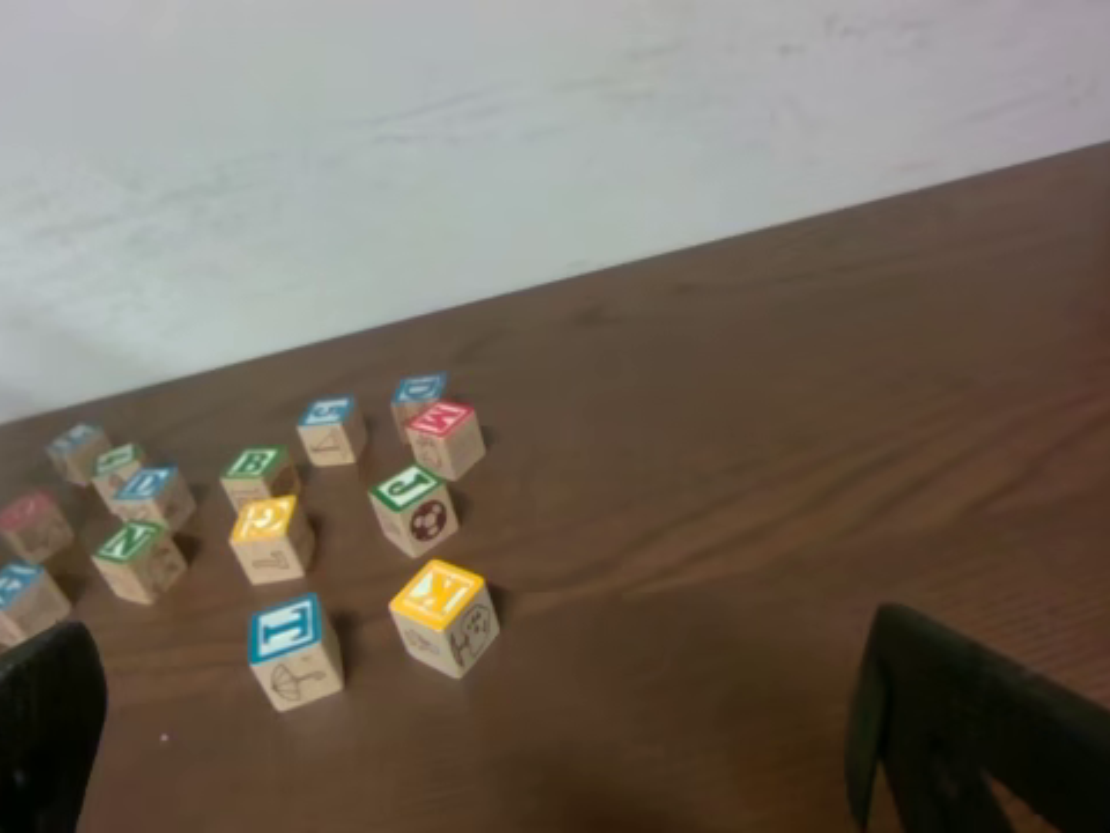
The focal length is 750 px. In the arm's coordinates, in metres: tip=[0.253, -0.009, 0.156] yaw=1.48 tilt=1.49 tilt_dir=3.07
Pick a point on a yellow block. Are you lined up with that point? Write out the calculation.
Yellow block: at (440, 591)
Going straight down, the gripper lands: below the image
Offset right in the image ≈ -0.045 m
Offset up in the image ≈ 0.162 m
Image right, in the arm's axes = (cos(yaw), sin(yaw)) = (cos(1.48), sin(1.48)) = (0.091, 0.996)
Image up, in the arm's axes = (-sin(yaw), cos(yaw)) = (-0.996, 0.091)
Move = offset right × image right + offset up × image up = -0.045 × (0.091, 0.996) + 0.162 × (-0.996, 0.091) = (-0.165, -0.030) m
Goal = tip + move = (0.253, -0.009) + (-0.165, -0.030) = (0.088, -0.039) m
Distance to move = √((-0.165)² + (-0.030)²) = 0.168 m
Lined up (within 0.02 m)? 0.168 ≥ 0.02, so no
